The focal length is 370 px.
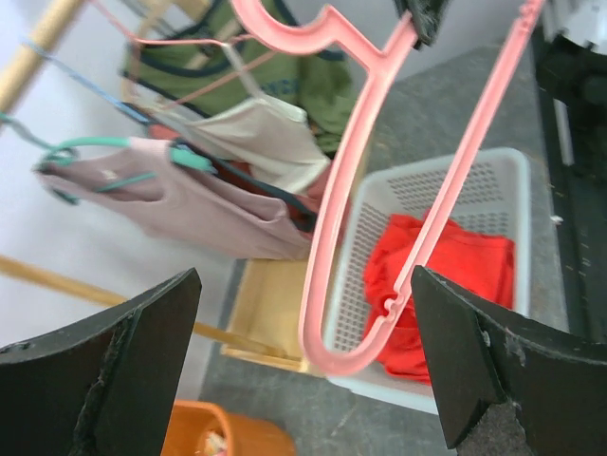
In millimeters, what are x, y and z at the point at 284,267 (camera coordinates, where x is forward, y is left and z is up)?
(825, 55, -85)

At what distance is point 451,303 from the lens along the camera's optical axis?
0.11m

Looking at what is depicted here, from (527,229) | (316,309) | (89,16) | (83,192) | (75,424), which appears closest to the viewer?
(75,424)

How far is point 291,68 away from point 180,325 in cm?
61.9

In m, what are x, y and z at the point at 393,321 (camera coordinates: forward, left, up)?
(0.276, -0.063, -0.069)

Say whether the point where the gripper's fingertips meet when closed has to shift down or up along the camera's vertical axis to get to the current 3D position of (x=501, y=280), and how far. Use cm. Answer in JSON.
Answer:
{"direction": "down", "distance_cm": 4.5}

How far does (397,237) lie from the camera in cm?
57.9

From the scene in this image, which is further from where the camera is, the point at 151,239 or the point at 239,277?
the point at 239,277

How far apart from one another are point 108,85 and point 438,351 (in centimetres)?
89.1

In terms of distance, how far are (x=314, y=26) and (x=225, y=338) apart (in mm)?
514

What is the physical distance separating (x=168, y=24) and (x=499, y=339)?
73.2 cm

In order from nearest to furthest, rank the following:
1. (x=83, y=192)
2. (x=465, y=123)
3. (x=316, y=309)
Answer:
(x=316, y=309)
(x=83, y=192)
(x=465, y=123)

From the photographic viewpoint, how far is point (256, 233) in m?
0.60

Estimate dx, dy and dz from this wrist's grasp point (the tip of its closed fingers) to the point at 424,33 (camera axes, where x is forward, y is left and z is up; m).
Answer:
(0.121, -0.086, 0.162)

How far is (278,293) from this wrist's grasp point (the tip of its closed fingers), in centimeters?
66.5

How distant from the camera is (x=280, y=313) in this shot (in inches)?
30.35

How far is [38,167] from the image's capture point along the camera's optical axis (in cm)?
52.8

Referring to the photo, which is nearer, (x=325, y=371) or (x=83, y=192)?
(x=325, y=371)

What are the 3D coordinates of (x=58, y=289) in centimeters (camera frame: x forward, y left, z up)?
(44.2, 30.1, -7.2)

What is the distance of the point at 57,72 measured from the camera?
2.347 ft

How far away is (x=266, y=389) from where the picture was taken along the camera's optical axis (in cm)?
71.5

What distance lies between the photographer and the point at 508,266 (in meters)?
0.46

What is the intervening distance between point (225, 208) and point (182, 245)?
1.324 ft

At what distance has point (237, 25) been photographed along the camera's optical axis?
2.016ft

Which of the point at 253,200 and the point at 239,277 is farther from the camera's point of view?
the point at 239,277

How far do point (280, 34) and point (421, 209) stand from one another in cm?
48.2

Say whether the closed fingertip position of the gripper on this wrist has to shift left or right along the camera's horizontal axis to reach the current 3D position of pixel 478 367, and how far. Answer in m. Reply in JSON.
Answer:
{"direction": "right", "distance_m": 0.044}
